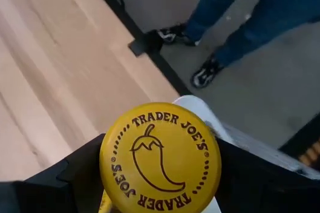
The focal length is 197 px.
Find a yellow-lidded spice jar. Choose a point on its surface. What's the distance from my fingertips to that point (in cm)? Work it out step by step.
Where the fingertips would meet: at (152, 145), depth ~ 11.0 cm
Yellow-lidded spice jar: at (160, 160), depth ~ 7.4 cm
Forward = object depth - fingertip depth = 7.4 - 11.0 = -3.6 cm
Right of the fingertips ~ 0.0 cm
Down from the fingertips ~ 0.0 cm
Total distance = sqrt(forward**2 + right**2 + down**2) = sqrt((-3.6)**2 + 0.0**2 + 0.0**2) = 3.6 cm
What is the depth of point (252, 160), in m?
0.072
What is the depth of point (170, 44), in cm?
121.7
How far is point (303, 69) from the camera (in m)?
1.269
